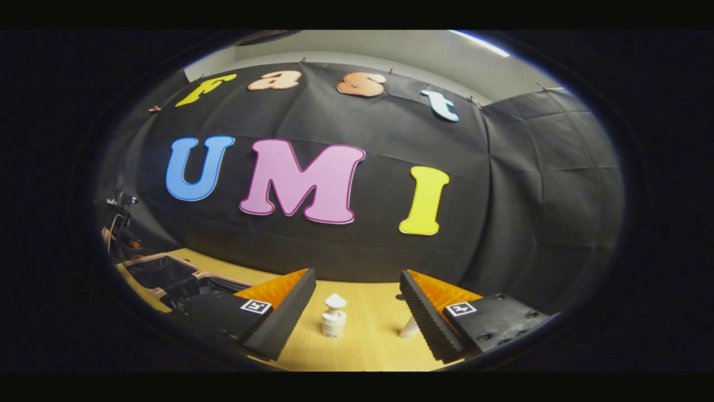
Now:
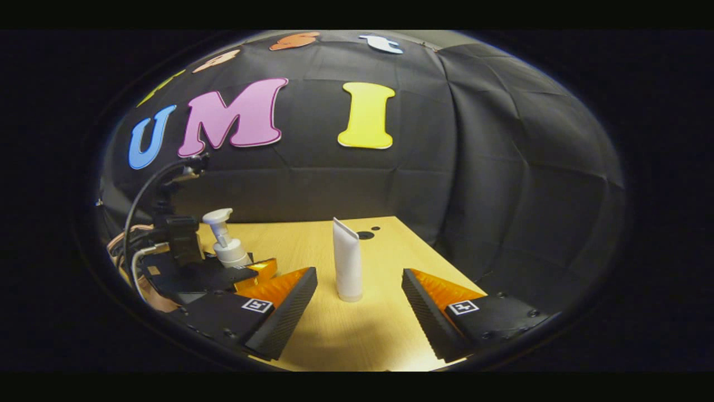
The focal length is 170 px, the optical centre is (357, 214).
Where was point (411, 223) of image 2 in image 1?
hidden
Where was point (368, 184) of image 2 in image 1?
[412, 262]
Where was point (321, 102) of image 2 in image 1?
[391, 187]
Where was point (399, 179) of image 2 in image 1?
[435, 258]
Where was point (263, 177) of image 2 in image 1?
[326, 248]
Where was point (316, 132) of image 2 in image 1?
[381, 216]
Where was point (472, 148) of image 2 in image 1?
[495, 228]
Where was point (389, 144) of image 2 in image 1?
[436, 231]
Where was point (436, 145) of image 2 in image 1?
[468, 228]
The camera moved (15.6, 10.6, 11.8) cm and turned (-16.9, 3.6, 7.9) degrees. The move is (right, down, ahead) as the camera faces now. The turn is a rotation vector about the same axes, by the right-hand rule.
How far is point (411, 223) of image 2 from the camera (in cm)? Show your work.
Match in image 1: hidden, so can't triangulate
Estimated depth ≈ 66.2 cm
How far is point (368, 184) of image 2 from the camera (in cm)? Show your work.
Match in image 1: (412, 262)
Lens distortion: too large to triangulate
Estimated depth ≈ 53.9 cm
